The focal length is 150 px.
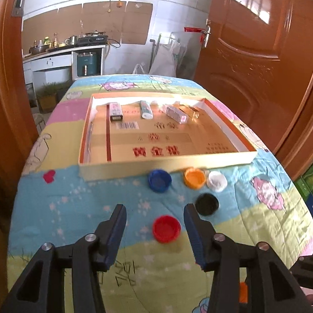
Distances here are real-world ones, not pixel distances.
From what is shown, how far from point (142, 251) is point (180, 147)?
17.8cm

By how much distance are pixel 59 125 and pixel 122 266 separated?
0.281 m

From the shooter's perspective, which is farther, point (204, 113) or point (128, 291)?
point (204, 113)

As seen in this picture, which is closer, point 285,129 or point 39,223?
point 39,223

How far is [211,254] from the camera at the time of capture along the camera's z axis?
0.211 feet

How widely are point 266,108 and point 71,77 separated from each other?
182.1 cm

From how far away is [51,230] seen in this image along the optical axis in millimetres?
129

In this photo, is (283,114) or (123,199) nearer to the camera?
(123,199)

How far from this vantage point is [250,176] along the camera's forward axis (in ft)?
0.797

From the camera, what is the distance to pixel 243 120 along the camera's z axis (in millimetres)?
696

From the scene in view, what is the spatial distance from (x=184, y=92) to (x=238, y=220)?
453 millimetres

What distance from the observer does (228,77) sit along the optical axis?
0.741 metres

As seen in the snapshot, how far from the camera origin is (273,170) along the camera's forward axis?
275 mm

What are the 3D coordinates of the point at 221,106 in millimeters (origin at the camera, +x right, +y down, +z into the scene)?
(222, -176, 480)

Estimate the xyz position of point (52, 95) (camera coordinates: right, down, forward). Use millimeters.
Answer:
(-1205, -749, 1410)

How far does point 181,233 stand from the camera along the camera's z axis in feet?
0.520

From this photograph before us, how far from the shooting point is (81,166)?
167 millimetres

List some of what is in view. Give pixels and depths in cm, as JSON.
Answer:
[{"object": "shallow orange-rimmed cardboard tray", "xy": [168, 166], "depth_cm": 20.7}, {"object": "cartoon-print cloth", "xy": [62, 205], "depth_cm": 15.4}, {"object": "red cap", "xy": [166, 228], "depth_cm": 15.6}]
